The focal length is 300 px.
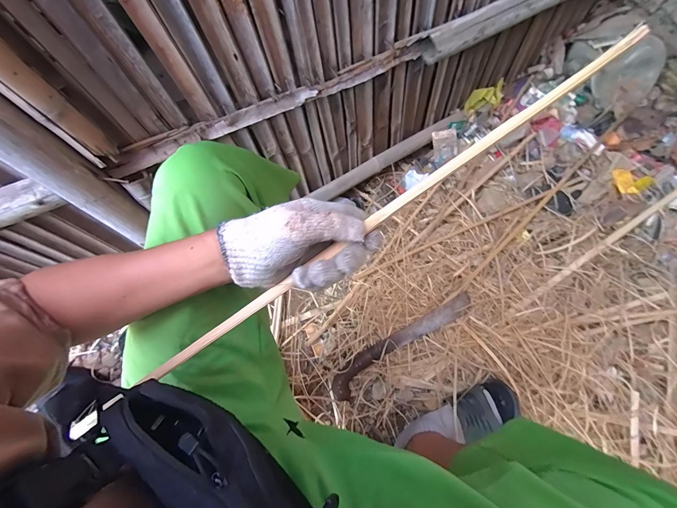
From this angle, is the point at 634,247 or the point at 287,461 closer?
the point at 287,461

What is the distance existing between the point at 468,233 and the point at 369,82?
463mm

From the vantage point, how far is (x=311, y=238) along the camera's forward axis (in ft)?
0.94

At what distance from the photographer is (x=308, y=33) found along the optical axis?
544 millimetres

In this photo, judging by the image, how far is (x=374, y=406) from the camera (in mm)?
717

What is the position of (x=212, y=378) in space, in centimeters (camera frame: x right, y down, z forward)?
(-17.5, 17.3, 42.3)

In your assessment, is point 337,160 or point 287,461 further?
point 337,160

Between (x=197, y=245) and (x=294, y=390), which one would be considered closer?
(x=197, y=245)

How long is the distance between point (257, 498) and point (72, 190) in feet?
1.76

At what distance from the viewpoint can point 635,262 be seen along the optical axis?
775 mm

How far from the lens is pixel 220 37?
48.5 cm

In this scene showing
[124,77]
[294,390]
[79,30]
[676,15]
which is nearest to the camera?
[79,30]

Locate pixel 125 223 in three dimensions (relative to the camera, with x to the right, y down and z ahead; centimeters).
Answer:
(-42.0, -5.9, 60.0)

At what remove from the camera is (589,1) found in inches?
35.09

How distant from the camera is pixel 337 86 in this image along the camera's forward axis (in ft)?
2.08

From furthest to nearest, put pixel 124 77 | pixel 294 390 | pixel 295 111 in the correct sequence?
pixel 294 390 > pixel 295 111 > pixel 124 77

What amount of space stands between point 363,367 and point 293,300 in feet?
0.88

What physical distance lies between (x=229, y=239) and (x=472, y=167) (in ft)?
2.77

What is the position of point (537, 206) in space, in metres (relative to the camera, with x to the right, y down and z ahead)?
(0.540, -0.128, 0.826)

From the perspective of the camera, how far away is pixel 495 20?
658 mm

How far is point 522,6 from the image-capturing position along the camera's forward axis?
675mm

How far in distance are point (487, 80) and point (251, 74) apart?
73.4 centimetres

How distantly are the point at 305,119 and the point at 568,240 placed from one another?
2.401 ft
